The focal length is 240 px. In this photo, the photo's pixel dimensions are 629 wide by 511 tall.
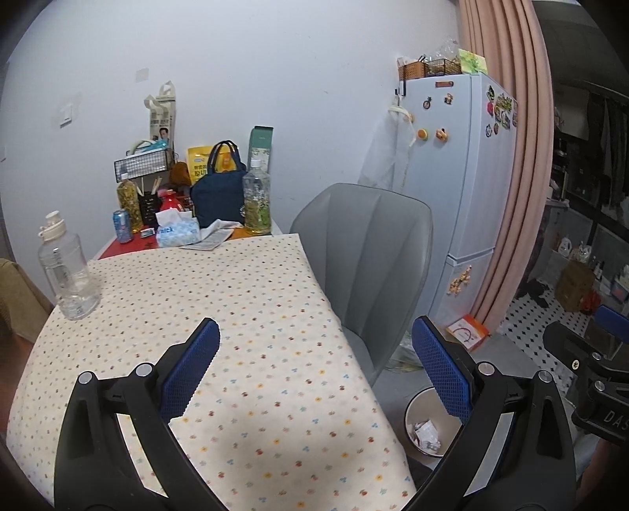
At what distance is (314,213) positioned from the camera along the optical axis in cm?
80.6

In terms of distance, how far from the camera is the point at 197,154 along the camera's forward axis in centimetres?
80.8

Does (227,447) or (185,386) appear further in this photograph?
(227,447)

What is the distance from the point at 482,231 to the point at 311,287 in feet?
3.229

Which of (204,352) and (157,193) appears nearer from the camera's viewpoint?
(204,352)

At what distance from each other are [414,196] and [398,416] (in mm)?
1086

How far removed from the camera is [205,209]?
2.441ft

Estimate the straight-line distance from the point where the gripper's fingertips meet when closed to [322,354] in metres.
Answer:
0.251

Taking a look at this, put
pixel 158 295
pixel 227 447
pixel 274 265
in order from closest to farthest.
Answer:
pixel 227 447
pixel 158 295
pixel 274 265

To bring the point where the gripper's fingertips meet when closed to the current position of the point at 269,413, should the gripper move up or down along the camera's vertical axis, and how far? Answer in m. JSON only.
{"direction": "down", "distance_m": 0.169}

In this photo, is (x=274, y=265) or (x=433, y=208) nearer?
(x=274, y=265)

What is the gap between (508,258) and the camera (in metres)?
1.047

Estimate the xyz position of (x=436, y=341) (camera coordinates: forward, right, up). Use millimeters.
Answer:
(86, 50, -37)

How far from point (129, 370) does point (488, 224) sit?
4.658 feet

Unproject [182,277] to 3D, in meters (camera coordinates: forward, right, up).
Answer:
(0.514, -0.314, -0.060)

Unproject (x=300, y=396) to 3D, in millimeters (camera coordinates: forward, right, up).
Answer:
(280, -19, -191)

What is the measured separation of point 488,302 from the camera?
120.0 centimetres

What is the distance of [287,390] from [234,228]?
2.020 feet

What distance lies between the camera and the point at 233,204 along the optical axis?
76.7 cm

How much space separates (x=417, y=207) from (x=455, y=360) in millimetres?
633

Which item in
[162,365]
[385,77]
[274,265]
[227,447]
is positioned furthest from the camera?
[385,77]

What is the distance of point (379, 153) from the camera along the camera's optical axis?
119.9 cm

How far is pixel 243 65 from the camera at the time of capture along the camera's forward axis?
825 mm

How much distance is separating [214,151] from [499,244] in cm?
149.9

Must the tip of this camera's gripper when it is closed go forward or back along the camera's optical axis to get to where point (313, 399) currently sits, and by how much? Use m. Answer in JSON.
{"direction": "forward", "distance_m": 0.145}

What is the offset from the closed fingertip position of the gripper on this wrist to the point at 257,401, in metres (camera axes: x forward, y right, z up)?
(0.136, -0.074, -0.161)

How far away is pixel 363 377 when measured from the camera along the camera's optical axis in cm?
31.7
